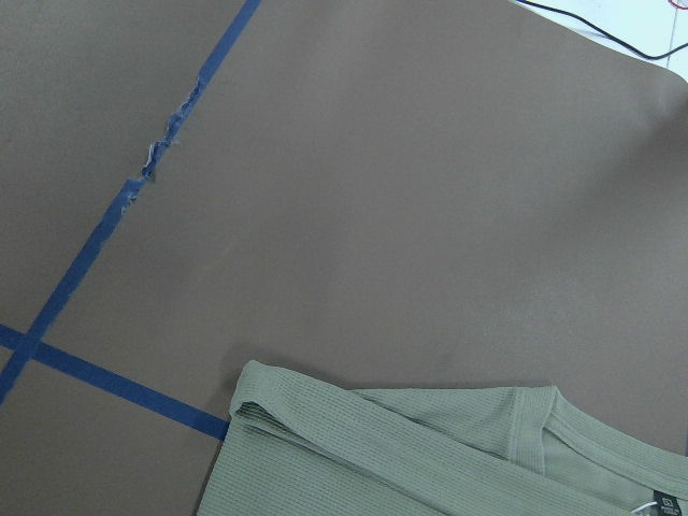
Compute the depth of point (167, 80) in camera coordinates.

Around 33.9 cm.

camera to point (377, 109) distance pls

It's roughly 36.2 cm from the lens.

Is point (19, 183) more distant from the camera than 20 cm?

yes

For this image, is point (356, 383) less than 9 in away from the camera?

no

